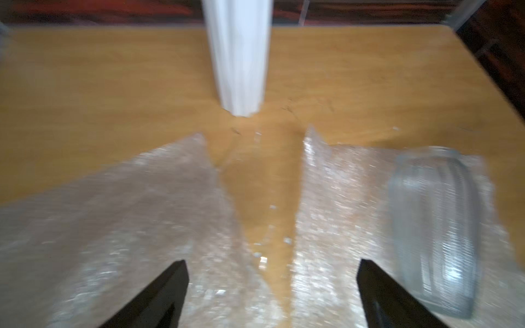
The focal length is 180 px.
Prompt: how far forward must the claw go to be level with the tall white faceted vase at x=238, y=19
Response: The approach-axis offset between the TCP and the tall white faceted vase at x=238, y=19 is 16.7 cm.

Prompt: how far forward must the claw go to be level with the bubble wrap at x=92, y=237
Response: The approach-axis offset between the TCP and the bubble wrap at x=92, y=237 is 11.8 cm.

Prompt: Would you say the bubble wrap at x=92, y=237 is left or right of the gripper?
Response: With the gripper as reference, the bubble wrap at x=92, y=237 sits to the left.

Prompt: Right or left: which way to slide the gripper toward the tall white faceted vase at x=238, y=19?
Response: To grasp the tall white faceted vase at x=238, y=19, the jaws have to slide left.

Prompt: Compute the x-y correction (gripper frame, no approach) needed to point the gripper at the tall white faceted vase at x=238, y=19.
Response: To line the gripper up with the tall white faceted vase at x=238, y=19 in its own frame, it should move 2.8 cm left and 12.7 cm up.

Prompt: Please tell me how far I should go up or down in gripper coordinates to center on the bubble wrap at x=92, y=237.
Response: The up/down offset of the bubble wrap at x=92, y=237 from the tool axis, in the gripper's frame, is 10.7 cm down.

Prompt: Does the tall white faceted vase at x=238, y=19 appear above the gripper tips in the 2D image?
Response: Yes.

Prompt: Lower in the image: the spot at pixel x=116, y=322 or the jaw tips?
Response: In the image, the spot at pixel x=116, y=322 appears lower than the jaw tips.

